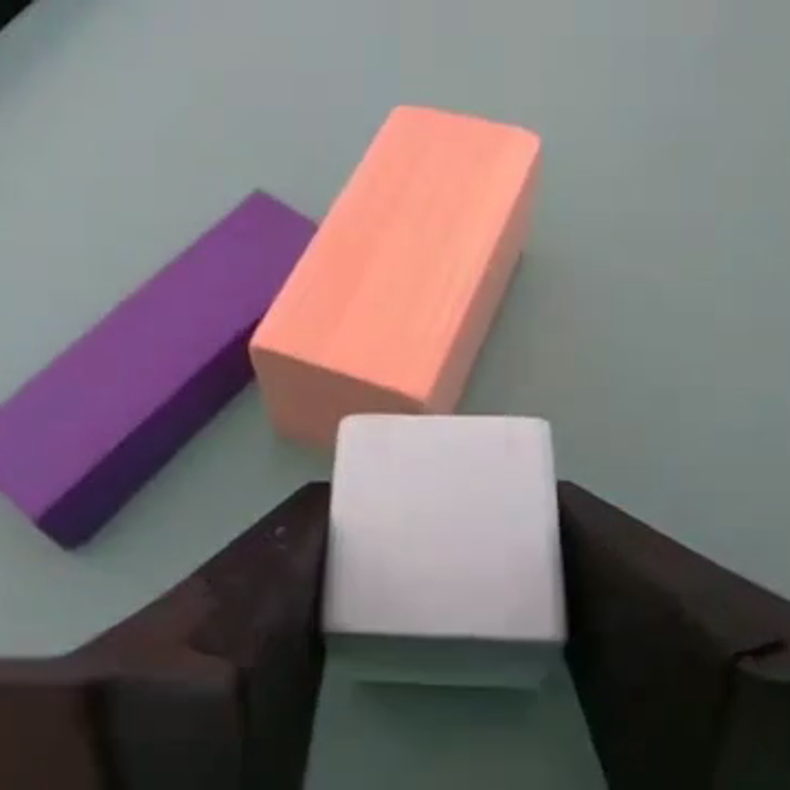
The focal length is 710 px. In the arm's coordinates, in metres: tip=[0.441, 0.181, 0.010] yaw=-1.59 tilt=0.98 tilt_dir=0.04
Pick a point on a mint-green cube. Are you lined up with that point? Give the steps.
Mint-green cube: at (446, 516)
Where the gripper would land if it went straight down: (435, 525)
Error right in the picture: about 0.002 m
Error up in the picture: about -0.006 m
Picture right, in the arm's axes = (cos(yaw), sin(yaw)) = (cos(-1.59), sin(-1.59)) = (-0.019, -1.000)
Picture up, in the arm's axes = (-sin(yaw), cos(yaw)) = (1.000, -0.019)
Move = error right * picture right + error up * picture up = 0.002 * (-0.019, -1.000) + (-0.006) * (1.000, -0.019) = (-0.006, -0.002) m
Target = tip + move = (0.441, 0.181) + (-0.006, -0.002) = (0.435, 0.179) m
Distance to move = sqrt((-0.006)^2 + (-0.002)^2) = 0.006 m
Lined up (within 0.02 m)? 0.006 < 0.02, so yes
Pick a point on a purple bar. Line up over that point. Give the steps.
Purple bar: at (141, 363)
Where the gripper would land if it went straight down: (435, 525)
Error right in the picture: about -0.051 m
Error up in the picture: about 0.031 m
Picture right, in the arm's axes = (cos(yaw), sin(yaw)) = (cos(-1.59), sin(-1.59)) = (-0.019, -1.000)
Picture up, in the arm's axes = (-sin(yaw), cos(yaw)) = (1.000, -0.019)
Move = error right * picture right + error up * picture up = -0.051 * (-0.019, -1.000) + 0.031 * (1.000, -0.019) = (0.032, 0.050) m
Target = tip + move = (0.441, 0.181) + (0.032, 0.050) = (0.473, 0.231) m
Distance to move = sqrt(0.032^2 + 0.050^2) = 0.059 m
Lined up before moving (within 0.02 m)? 0.059 >= 0.02, so no
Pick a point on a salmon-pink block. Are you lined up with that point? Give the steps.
Salmon-pink block: at (398, 253)
Where the gripper would land if it went straight down: (435, 525)
Error right in the picture: about -0.004 m
Error up in the picture: about 0.040 m
Picture right, in the arm's axes = (cos(yaw), sin(yaw)) = (cos(-1.59), sin(-1.59)) = (-0.019, -1.000)
Picture up, in the arm's axes = (-sin(yaw), cos(yaw)) = (1.000, -0.019)
Move = error right * picture right + error up * picture up = -0.004 * (-0.019, -1.000) + 0.040 * (1.000, -0.019) = (0.040, 0.003) m
Target = tip + move = (0.441, 0.181) + (0.040, 0.003) = (0.481, 0.184) m
Distance to move = sqrt(0.040^2 + 0.003^2) = 0.040 m
Lined up (within 0.02 m)? 0.040 >= 0.02, so no
